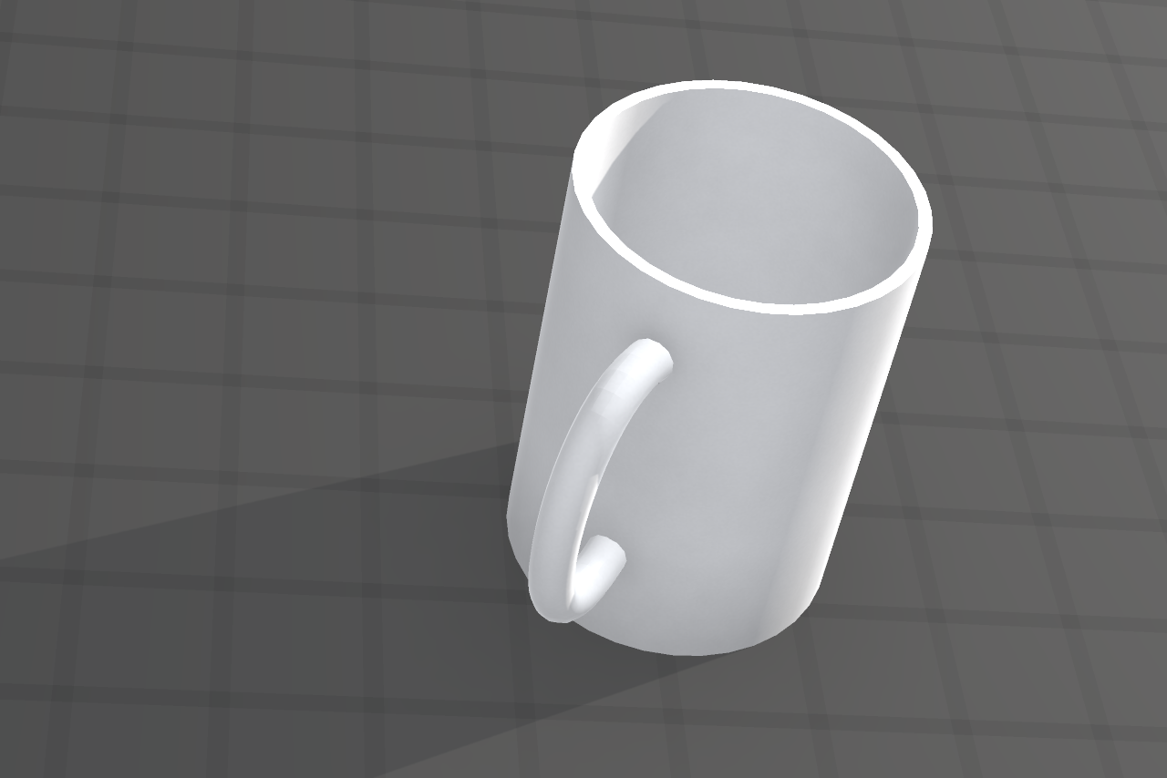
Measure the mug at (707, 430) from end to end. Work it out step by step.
Real size ≈ 13.1 cm
Edge pixels: (665, 653), (773, 88)
Size in pixels = sqrt((773 - 665)^2 + (653 - 88)^2) = 575 px
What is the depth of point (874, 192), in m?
0.55
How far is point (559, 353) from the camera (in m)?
0.54
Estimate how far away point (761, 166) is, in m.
0.57
